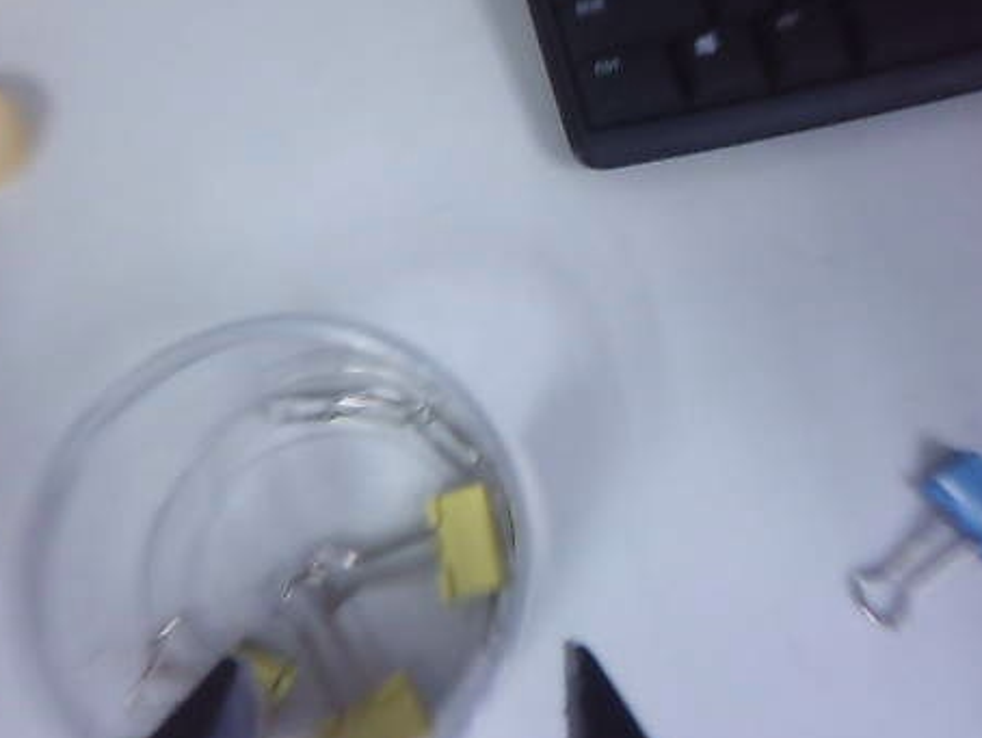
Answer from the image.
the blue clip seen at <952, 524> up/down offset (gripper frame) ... Down: 9.5 cm
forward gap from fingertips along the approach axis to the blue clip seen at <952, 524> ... 12.7 cm
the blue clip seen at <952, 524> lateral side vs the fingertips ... Right
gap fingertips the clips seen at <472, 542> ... 15.0 cm
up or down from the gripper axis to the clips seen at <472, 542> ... Down
